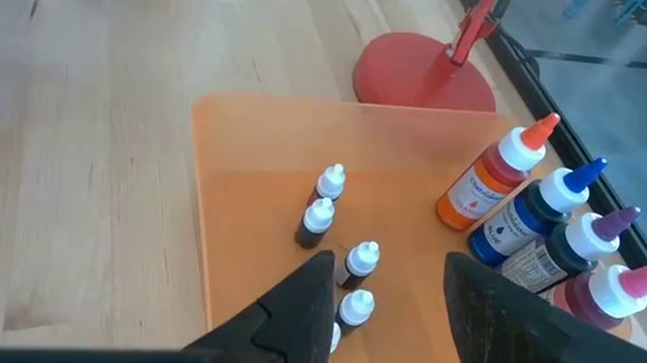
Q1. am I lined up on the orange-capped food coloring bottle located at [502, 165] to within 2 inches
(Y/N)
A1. N.

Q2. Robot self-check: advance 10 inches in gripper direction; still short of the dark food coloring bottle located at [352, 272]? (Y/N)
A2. N.

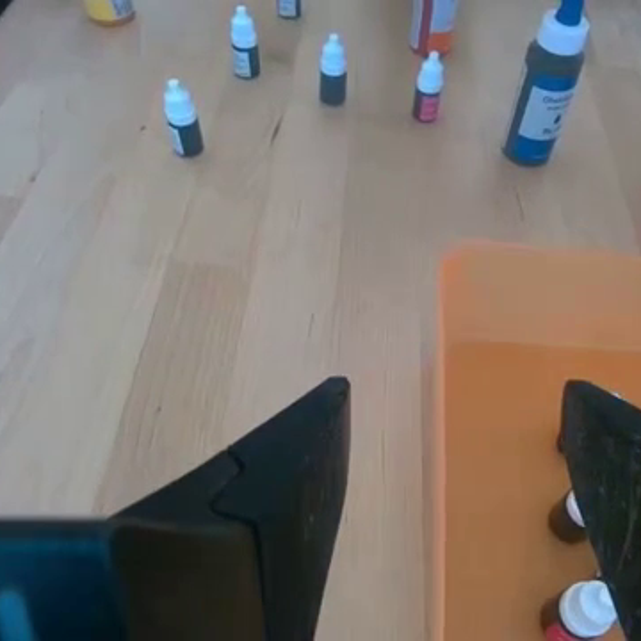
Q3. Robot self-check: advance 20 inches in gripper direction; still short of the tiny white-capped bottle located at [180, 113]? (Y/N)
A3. N.

